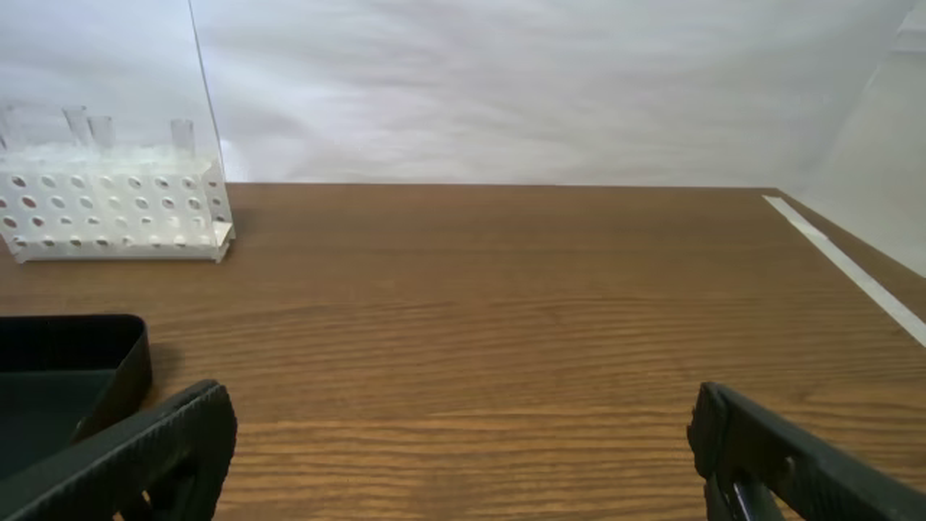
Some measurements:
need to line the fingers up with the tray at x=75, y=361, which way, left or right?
left
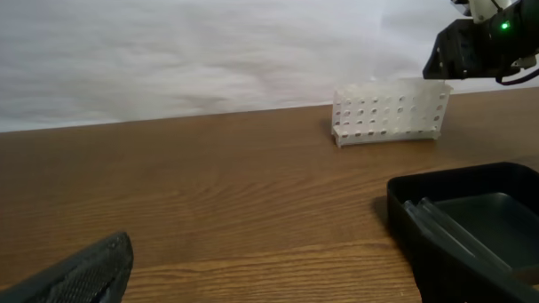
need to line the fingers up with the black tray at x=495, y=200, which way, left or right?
right
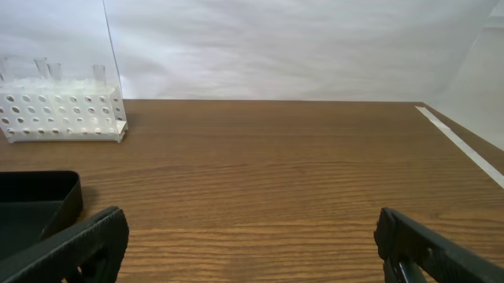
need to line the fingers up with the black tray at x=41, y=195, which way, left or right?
left
